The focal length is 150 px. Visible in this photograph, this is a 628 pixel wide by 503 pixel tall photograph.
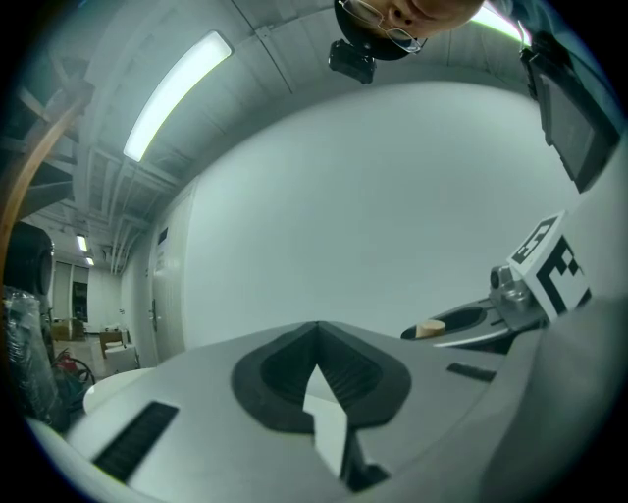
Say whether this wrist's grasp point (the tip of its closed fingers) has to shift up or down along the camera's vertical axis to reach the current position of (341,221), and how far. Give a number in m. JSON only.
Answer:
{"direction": "up", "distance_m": 0.130}

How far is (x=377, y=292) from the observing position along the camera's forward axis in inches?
12.32

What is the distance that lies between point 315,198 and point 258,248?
0.230 m

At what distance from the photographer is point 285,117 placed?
55.6 cm

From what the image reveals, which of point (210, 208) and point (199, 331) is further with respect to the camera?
point (210, 208)

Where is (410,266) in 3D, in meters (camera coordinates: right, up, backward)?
(0.213, -0.034, -0.297)

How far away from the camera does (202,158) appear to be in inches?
31.10

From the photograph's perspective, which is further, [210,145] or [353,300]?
[210,145]

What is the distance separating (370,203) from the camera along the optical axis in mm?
355

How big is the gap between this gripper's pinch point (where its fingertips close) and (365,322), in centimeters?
24.9

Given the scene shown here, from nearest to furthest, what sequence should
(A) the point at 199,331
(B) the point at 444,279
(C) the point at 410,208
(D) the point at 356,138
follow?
1. (B) the point at 444,279
2. (C) the point at 410,208
3. (D) the point at 356,138
4. (A) the point at 199,331

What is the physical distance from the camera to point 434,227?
0.958 feet

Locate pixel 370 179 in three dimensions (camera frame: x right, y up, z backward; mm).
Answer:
(150, 196, -366)

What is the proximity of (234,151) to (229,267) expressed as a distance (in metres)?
0.614

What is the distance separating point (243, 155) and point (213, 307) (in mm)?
680

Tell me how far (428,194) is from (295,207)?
14.33 inches

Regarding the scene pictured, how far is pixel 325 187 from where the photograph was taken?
408 millimetres

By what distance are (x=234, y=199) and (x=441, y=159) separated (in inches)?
28.73

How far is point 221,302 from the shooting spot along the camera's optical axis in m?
0.468

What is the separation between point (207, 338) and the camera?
1.531 feet

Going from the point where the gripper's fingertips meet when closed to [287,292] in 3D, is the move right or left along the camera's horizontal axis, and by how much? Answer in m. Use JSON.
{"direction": "left", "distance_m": 0.081}

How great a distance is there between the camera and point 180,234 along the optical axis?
2.236 ft

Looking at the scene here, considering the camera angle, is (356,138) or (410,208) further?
(356,138)

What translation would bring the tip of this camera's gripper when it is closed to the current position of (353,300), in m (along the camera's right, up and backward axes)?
(0.081, -0.060, -0.217)

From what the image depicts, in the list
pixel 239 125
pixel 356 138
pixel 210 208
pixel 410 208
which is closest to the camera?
pixel 410 208

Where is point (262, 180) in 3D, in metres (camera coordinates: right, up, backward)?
(-0.196, 0.265, -0.504)

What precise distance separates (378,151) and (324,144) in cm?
18.3
